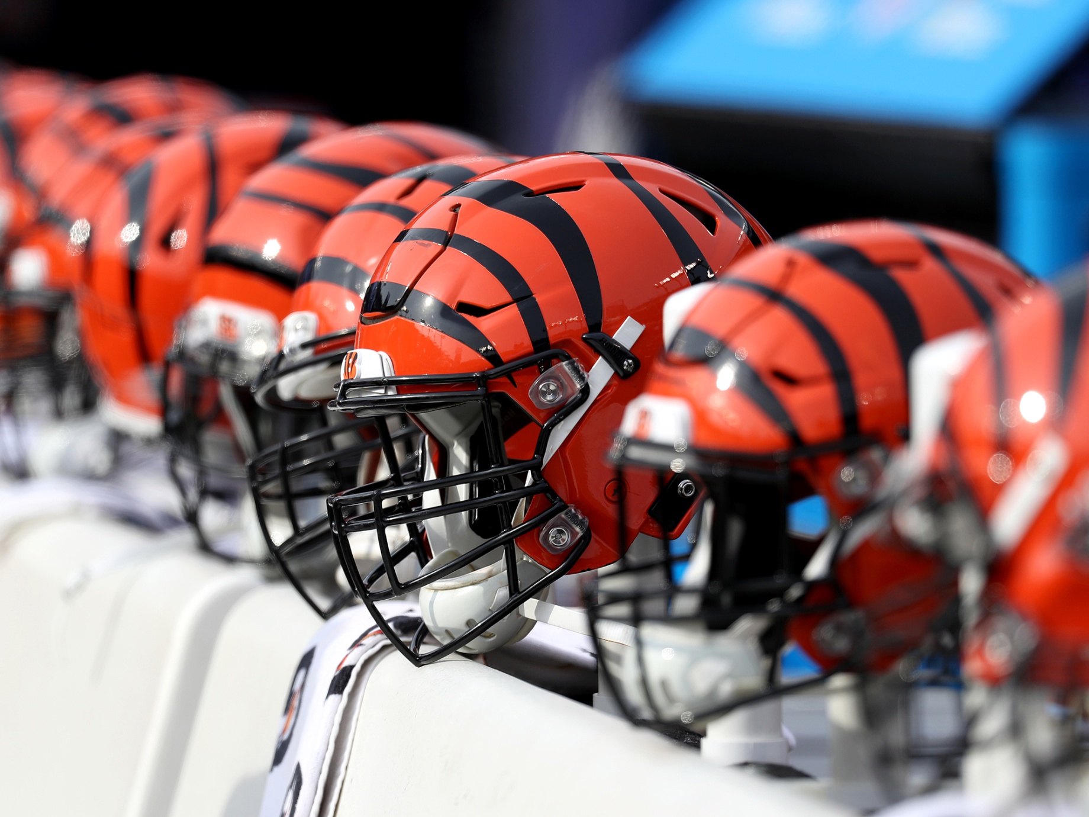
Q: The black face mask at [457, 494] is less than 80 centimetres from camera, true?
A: no
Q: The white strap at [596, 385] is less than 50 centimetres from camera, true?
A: no
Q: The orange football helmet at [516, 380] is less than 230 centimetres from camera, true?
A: yes
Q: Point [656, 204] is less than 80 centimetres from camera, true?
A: no
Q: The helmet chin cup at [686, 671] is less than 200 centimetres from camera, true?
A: yes
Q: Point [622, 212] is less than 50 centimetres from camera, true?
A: no
